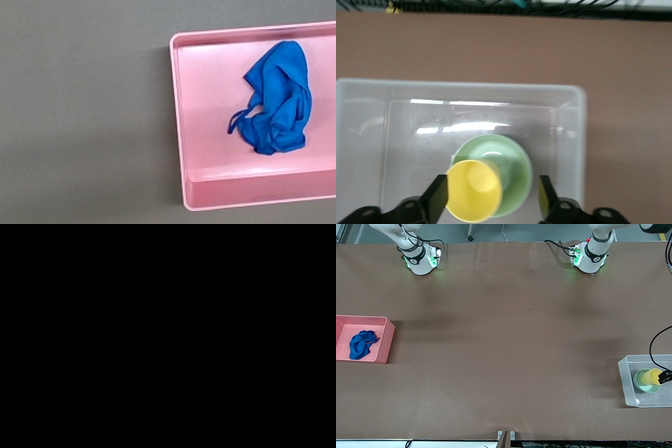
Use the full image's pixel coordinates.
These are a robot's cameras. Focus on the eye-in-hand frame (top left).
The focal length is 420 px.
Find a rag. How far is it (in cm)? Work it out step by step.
Location: (277, 97)
Opposite edges: (263, 153), (284, 42)
Size in the image = sqrt((284 - 263)^2 + (153 - 42)^2) = 113 px
Actual size ≈ 17.2 cm
Depth = focal length * actual size / size in the image = 420 * 17.2 / 113 = 63.9 cm
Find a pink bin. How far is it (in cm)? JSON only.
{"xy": [296, 192], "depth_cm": 60.4}
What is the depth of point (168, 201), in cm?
67.1
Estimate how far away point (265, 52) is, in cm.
64.6
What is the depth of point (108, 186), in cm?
66.6
